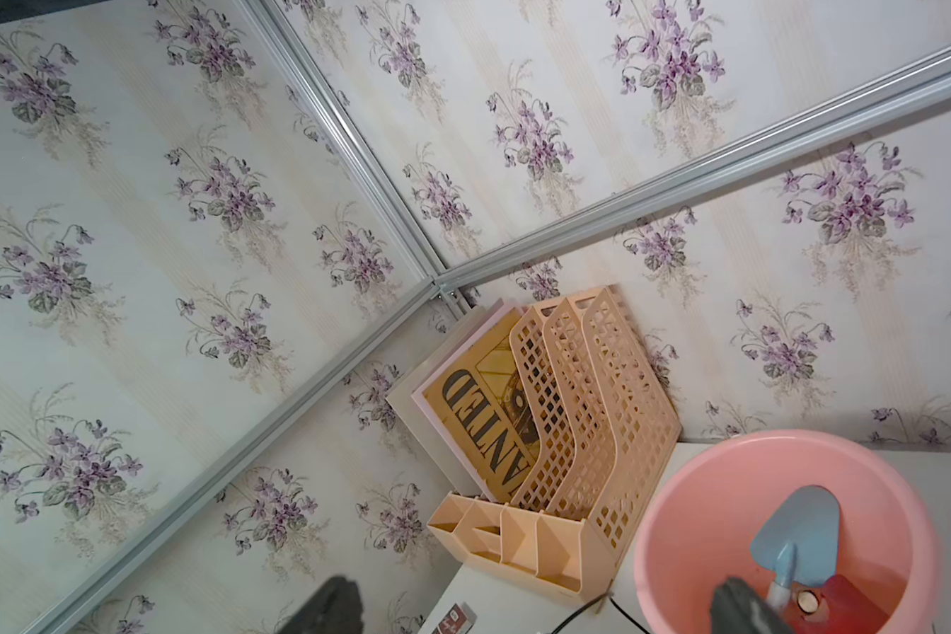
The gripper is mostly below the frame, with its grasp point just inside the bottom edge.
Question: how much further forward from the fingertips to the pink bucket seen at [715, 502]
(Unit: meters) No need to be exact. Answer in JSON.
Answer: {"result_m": 0.29}

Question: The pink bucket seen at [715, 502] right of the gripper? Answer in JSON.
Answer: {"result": true}

